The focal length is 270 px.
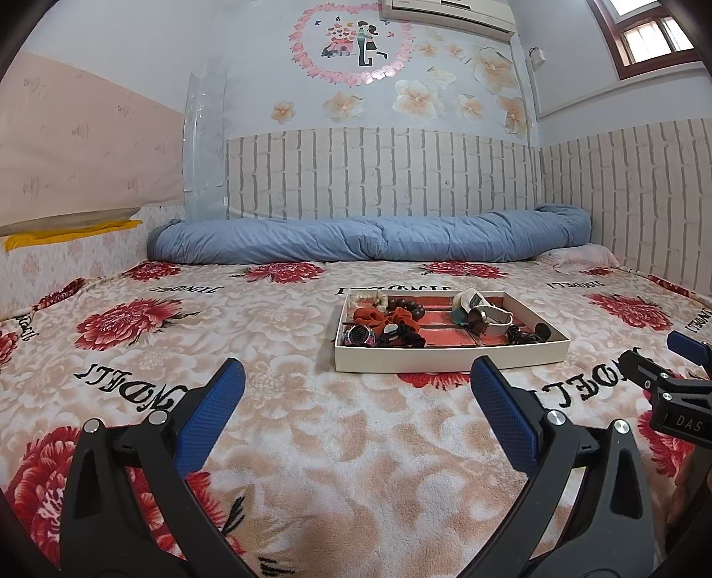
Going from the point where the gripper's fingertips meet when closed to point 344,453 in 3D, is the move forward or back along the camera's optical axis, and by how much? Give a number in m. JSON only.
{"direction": "forward", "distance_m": 0.064}

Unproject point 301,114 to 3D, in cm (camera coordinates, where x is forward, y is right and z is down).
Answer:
(123.1, -28.7, -88.2)

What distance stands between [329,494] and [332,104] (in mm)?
1526

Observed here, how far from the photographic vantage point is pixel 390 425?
0.229 metres

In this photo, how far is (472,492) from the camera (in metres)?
0.140

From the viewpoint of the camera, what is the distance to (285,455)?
187 mm

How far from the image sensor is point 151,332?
1.234ft

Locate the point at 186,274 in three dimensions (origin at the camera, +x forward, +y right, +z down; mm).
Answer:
(831, -592, -28)

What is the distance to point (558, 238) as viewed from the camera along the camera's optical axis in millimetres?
900

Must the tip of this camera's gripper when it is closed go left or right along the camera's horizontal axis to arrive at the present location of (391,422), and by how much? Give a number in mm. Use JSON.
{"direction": "right", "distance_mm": 34}

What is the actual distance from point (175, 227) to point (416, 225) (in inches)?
40.72

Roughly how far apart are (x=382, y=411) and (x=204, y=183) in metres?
1.500

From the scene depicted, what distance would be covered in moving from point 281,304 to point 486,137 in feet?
4.683

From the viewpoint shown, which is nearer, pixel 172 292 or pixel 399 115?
pixel 172 292

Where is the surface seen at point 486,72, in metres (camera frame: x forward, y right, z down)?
(1.146, 0.783, -1.262)

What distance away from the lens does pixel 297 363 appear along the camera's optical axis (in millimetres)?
331

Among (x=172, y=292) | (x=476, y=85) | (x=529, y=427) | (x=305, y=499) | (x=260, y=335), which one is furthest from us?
(x=476, y=85)

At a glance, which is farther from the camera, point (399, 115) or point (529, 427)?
point (399, 115)

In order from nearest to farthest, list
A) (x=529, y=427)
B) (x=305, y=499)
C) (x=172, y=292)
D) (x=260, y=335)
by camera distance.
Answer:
(x=529, y=427) → (x=305, y=499) → (x=260, y=335) → (x=172, y=292)

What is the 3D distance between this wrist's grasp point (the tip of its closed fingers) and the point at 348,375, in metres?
0.197

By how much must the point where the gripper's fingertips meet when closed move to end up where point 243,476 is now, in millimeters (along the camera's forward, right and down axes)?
(25, -84, 110)

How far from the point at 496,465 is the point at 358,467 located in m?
0.111

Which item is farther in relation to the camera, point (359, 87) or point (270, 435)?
point (359, 87)

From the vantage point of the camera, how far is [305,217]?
53.93 inches

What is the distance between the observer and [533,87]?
112.7 cm

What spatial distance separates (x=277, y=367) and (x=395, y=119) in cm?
136.6

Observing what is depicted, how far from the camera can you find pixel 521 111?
47.38 inches
